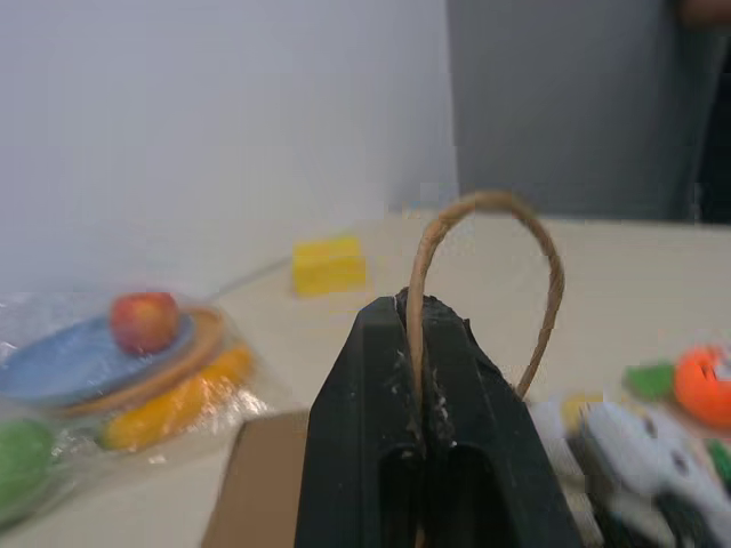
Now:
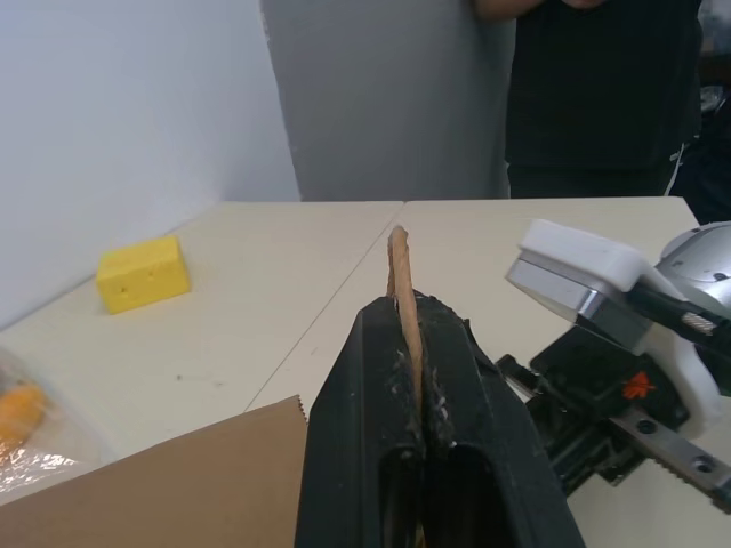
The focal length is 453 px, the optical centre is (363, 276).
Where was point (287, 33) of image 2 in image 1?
[467, 51]
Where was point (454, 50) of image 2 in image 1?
[645, 63]
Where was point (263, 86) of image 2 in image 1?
[439, 101]
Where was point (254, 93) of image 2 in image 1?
[430, 107]
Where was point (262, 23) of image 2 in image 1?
[444, 42]
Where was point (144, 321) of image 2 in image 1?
[326, 305]
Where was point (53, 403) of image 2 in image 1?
[258, 361]
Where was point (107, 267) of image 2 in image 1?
[300, 256]
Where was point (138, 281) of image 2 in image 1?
[324, 270]
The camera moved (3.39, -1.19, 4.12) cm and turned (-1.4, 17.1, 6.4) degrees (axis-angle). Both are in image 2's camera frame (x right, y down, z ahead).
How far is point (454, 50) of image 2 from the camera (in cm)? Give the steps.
In image 1: (645, 63)
Lens distortion: small
Without the rotation = (645, 63) rotated by (1.4, -17.1, -6.4) degrees = (463, 55)
Disparity in x = 463 - 454 = 9 px, too small to triangulate
Depth ~ 90.4 cm
